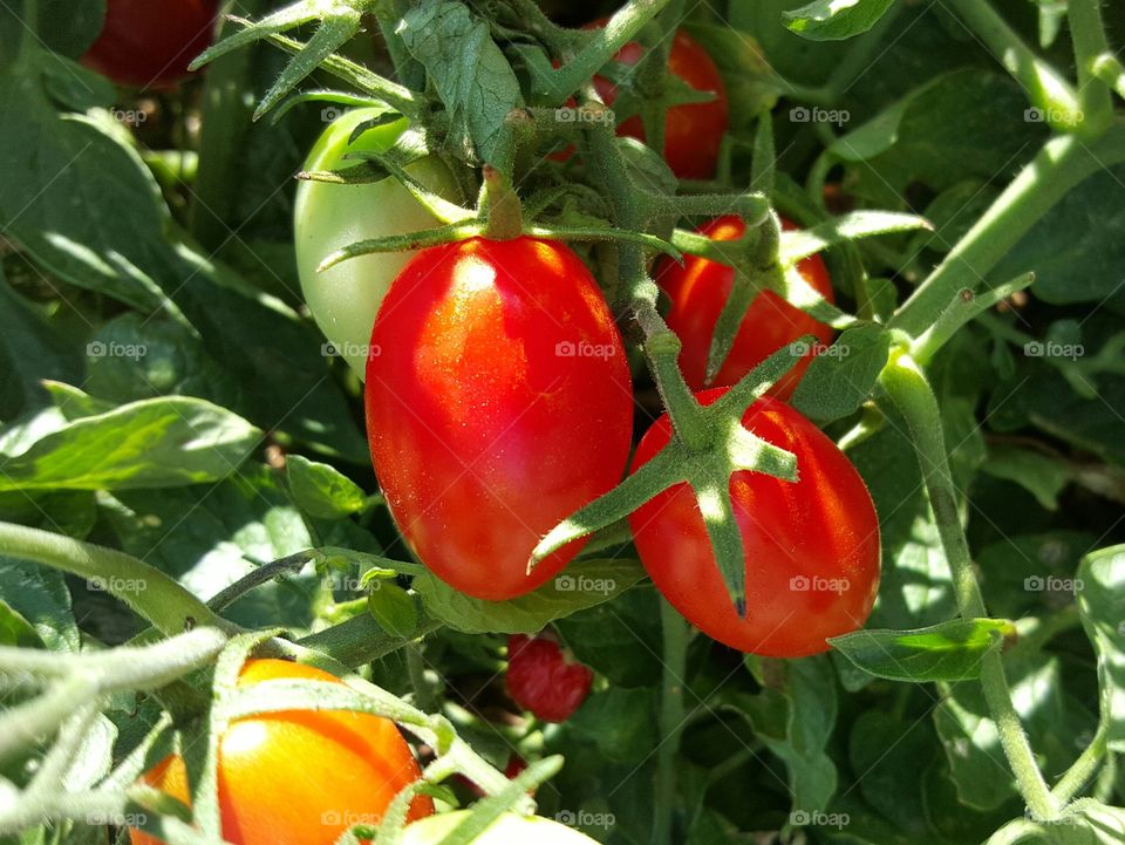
> In this image, is the ripe red tomato near [496, 406] narrower than 110 millimetres?
yep
> real length of the tomato stem near [961, 567] (mm)? No need to be exact. Answer in a sentence.
The true length of the tomato stem near [961, 567], not its pixel size, is 93 millimetres.
